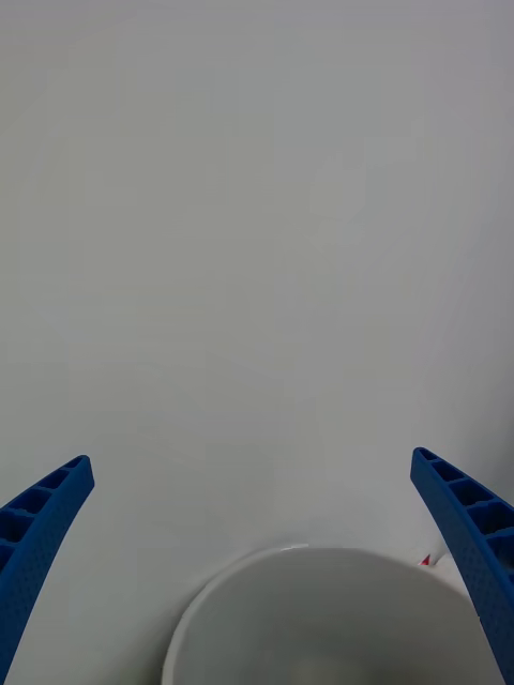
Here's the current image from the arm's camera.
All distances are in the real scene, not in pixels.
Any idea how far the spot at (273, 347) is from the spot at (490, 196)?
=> 0.427 meters.
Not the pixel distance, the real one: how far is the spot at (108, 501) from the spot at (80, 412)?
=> 0.053 meters.
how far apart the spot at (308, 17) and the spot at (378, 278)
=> 0.207 meters.
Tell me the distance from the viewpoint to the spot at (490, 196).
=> 0.541 meters.
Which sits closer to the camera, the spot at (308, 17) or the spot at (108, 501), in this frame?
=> The spot at (108, 501).
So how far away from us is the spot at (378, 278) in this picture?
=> 0.386 meters.
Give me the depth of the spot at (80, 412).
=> 0.204 meters.
